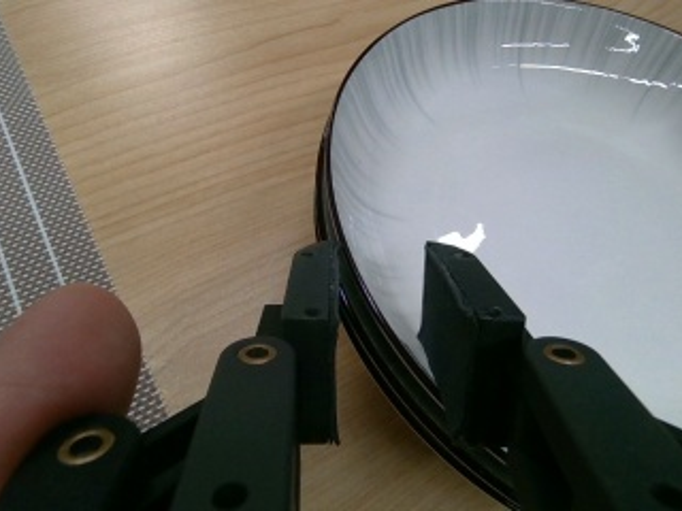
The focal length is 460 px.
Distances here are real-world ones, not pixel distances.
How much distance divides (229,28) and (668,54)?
7.11 inches

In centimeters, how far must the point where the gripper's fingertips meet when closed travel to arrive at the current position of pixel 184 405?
6.4

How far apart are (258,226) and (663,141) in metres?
0.160

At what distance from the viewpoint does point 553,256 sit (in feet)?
0.496

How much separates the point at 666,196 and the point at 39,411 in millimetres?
204

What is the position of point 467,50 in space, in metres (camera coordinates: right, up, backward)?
(0.046, 0.075, -0.167)

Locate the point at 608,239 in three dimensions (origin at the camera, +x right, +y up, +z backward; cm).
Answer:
(9.5, 0.6, -16.3)

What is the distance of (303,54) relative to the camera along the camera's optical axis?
0.689ft

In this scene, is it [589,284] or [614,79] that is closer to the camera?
[589,284]

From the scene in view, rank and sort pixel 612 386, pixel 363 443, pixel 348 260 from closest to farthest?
pixel 612 386 < pixel 348 260 < pixel 363 443

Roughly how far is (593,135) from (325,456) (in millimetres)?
155

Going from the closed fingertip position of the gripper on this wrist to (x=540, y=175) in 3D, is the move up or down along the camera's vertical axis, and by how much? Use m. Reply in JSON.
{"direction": "up", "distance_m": 0.036}

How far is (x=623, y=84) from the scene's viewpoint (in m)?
0.179

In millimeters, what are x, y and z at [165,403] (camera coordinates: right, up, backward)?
(-48, -40, -125)

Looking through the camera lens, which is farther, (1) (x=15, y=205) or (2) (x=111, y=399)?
(1) (x=15, y=205)

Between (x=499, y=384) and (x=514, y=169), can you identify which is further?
(x=514, y=169)

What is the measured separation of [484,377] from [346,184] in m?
0.071

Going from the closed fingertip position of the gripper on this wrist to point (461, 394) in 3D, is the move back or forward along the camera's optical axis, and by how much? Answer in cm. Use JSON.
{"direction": "back", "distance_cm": 3.6}

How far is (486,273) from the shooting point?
86 millimetres

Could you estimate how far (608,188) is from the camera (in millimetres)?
173

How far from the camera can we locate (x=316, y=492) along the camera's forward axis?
0.401 ft

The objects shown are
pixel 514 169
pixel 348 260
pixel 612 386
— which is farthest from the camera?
pixel 514 169

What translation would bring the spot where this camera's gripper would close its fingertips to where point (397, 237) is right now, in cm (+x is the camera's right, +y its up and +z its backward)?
(0.7, 1.3, -2.2)

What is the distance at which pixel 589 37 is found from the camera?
17.4 centimetres

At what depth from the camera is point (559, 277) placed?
14.7 centimetres

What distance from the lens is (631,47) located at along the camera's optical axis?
17.4cm

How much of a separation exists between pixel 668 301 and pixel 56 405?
0.567ft
